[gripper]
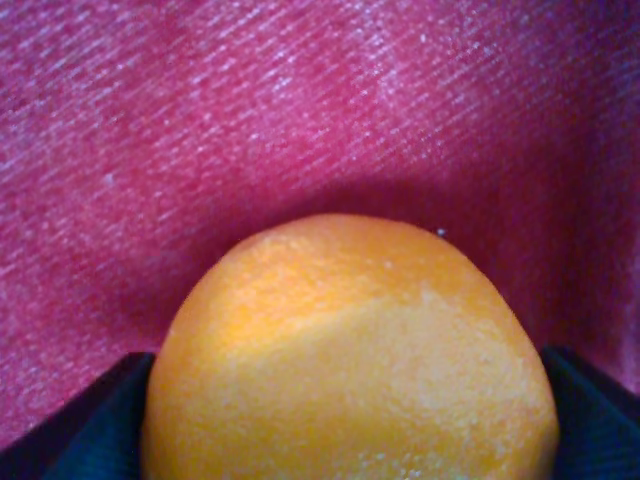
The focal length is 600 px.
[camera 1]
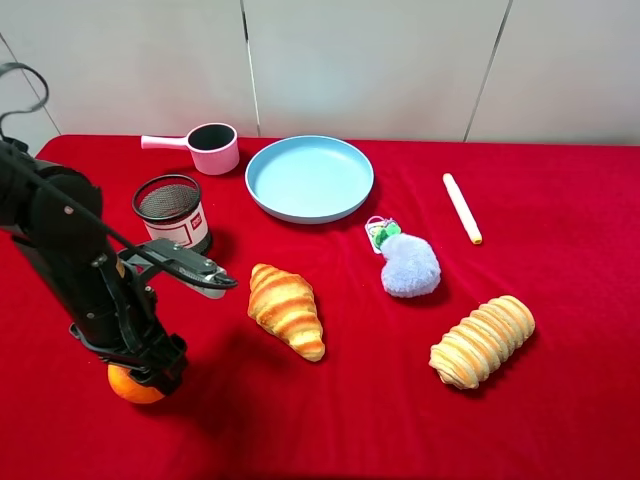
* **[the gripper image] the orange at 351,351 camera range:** 8.3 centimeters.
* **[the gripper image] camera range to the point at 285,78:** 11.4 centimeters.
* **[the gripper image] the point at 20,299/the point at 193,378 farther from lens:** The point at 20,299.
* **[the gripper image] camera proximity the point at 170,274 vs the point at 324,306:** The point at 324,306.
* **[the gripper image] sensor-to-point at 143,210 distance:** 12.3 centimeters.
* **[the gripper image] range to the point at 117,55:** 10.9 centimeters.
